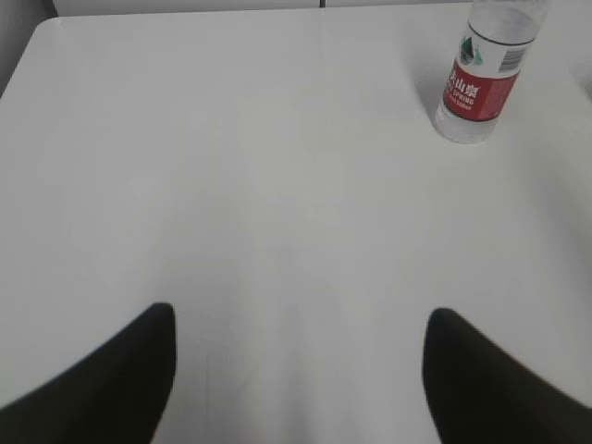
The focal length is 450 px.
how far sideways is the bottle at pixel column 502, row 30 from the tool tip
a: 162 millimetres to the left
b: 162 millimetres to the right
b
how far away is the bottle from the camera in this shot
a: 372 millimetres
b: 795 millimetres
a
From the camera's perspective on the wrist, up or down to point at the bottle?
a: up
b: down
a
